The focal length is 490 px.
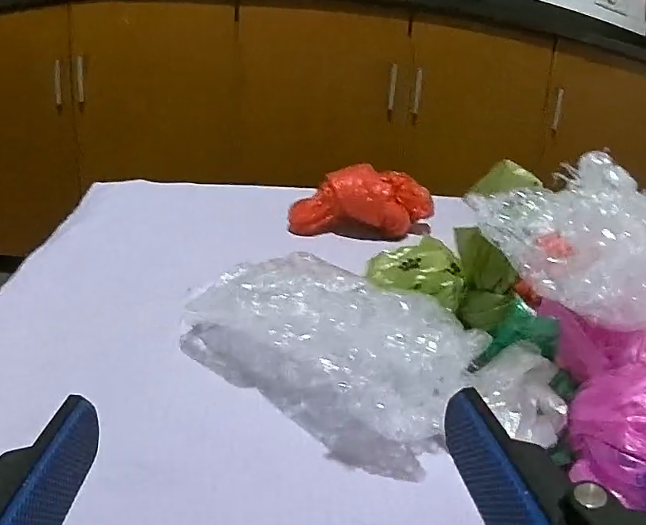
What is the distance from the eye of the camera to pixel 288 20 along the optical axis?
942mm

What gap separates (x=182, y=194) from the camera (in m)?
0.479

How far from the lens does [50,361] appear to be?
240mm

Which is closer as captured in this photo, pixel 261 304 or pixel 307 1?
pixel 261 304

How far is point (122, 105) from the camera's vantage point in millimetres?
983

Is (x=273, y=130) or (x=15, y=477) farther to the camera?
(x=273, y=130)

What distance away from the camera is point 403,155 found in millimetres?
1111

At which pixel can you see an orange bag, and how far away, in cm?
(358, 210), 40.6 cm

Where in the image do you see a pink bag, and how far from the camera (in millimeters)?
(627, 417), 155 millimeters

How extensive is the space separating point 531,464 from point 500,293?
166mm

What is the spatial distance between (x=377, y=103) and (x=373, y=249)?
726 mm

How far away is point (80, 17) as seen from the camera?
2.860ft

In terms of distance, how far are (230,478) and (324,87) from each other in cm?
95.3

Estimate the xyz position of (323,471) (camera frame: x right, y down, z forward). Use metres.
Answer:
(0.002, 0.095, 0.207)

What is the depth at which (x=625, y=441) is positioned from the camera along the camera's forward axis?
0.151 meters

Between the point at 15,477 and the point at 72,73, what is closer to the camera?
the point at 15,477

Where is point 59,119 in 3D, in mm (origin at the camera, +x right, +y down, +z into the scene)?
(-604, -337, 975)

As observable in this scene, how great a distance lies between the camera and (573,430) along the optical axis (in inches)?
7.01

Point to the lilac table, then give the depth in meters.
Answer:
(133,354), 0.259 meters

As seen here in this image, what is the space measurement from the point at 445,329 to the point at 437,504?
8.3cm
